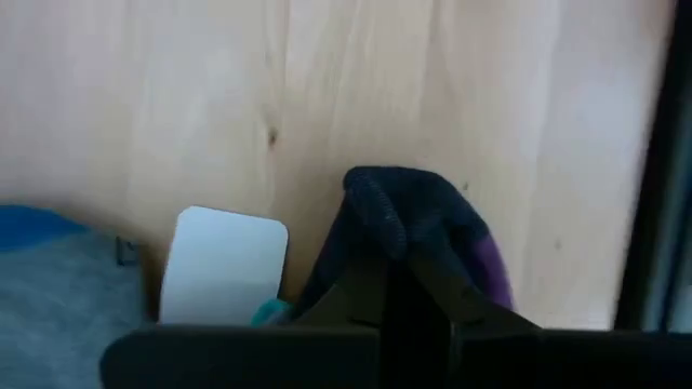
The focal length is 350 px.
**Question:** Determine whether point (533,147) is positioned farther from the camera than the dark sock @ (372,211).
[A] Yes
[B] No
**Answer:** [A]

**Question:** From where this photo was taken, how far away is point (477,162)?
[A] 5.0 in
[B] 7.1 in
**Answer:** [A]

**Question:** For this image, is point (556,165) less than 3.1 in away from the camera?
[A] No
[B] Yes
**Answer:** [A]

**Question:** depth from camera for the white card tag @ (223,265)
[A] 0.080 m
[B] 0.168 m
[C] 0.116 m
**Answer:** [C]

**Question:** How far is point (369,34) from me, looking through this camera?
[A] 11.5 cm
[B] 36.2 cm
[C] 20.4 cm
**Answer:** [A]

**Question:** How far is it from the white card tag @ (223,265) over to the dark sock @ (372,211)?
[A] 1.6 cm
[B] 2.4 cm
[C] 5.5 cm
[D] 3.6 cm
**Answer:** [C]

